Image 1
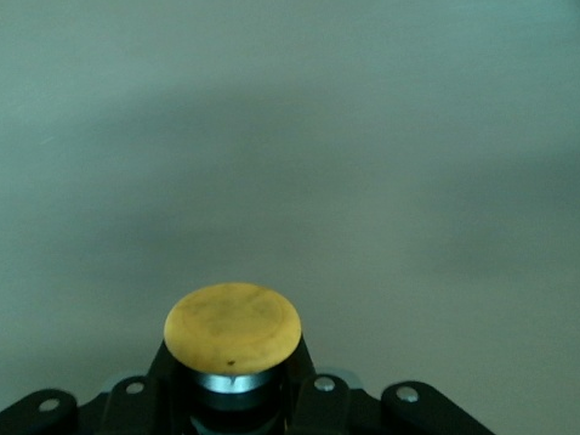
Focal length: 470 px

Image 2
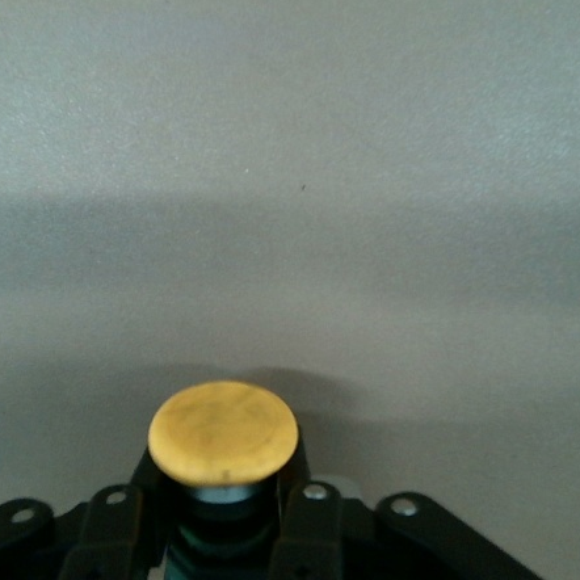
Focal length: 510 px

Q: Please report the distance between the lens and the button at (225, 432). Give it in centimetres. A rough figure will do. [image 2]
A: approximately 13 centimeters
